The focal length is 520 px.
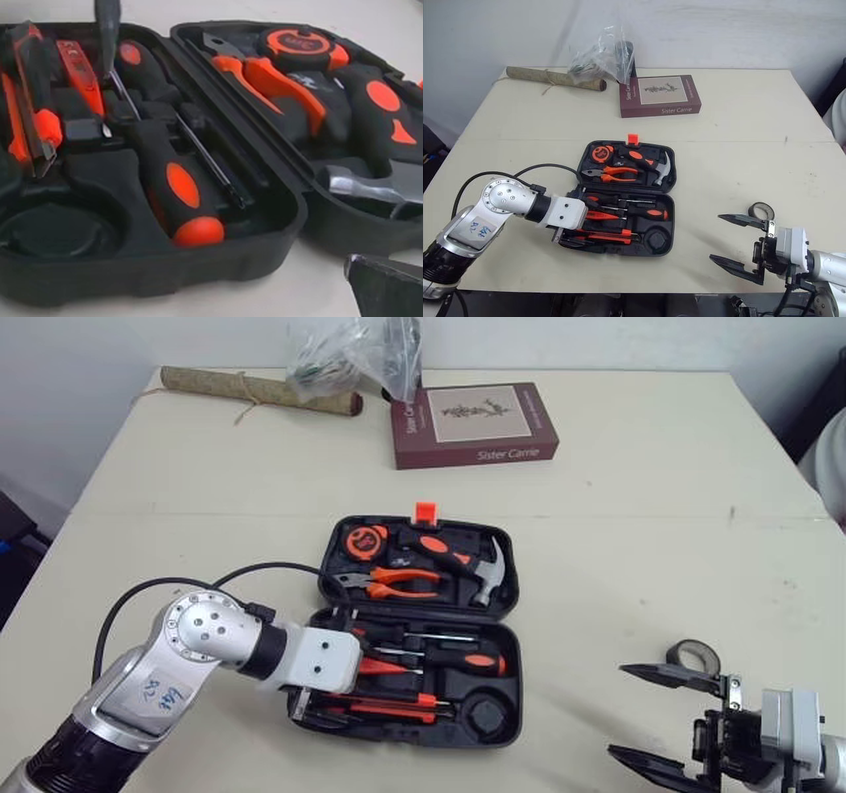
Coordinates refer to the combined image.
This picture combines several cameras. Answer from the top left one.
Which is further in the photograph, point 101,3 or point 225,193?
point 101,3

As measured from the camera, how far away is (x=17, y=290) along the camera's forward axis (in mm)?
178

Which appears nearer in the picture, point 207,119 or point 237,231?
point 237,231

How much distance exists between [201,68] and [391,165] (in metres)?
0.13

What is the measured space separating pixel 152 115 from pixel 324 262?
0.12m

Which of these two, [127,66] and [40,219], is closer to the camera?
[40,219]

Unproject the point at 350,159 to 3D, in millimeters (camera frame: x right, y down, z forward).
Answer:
(74, 1, 295)

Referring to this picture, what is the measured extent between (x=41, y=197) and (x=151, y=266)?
0.228 feet

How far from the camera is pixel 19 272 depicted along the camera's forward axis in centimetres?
17.3

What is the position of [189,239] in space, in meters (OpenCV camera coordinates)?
(-0.009, 0.033, 0.212)

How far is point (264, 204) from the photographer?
0.25 metres

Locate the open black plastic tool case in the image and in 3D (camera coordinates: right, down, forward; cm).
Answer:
(135, 272), at (-2.8, 4.2, 18.7)

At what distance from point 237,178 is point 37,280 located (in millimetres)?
120

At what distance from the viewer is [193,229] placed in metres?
0.21

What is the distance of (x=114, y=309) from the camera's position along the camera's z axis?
20.0 cm

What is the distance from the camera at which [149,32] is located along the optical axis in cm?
38.6

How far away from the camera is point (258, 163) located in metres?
0.26

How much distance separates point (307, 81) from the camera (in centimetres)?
36.2
